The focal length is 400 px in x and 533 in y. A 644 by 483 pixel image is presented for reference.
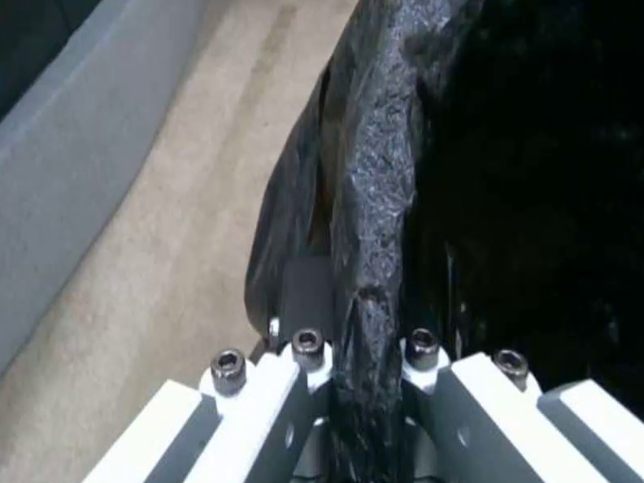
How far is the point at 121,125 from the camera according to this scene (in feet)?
1.981

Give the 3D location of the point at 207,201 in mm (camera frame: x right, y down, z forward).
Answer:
(-181, -48, 625)

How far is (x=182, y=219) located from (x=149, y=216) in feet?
0.180

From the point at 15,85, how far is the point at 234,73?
16.43 inches

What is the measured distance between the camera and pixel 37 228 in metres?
0.483

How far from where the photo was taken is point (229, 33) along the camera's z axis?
884mm

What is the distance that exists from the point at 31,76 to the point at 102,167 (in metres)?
0.129

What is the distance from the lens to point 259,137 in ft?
2.308

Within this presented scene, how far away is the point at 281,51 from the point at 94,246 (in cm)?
47.8

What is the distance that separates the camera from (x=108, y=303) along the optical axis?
53.0 centimetres

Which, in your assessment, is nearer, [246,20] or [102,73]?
[102,73]

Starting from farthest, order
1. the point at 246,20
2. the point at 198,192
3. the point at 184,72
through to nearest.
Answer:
the point at 246,20 > the point at 184,72 > the point at 198,192

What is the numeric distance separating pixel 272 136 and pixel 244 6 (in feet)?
1.270

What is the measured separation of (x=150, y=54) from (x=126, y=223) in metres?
0.227

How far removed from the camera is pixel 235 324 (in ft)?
1.680

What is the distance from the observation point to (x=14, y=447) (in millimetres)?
436

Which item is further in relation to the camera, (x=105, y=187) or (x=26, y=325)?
(x=105, y=187)

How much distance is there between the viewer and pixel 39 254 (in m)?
0.494

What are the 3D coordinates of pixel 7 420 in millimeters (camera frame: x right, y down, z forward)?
(-370, 159, 452)

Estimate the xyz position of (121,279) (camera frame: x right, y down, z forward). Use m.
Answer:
(-0.282, 0.040, 0.550)

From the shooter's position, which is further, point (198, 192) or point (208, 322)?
point (198, 192)

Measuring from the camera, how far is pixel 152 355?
49.1cm

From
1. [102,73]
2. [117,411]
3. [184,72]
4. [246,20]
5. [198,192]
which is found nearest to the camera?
[117,411]
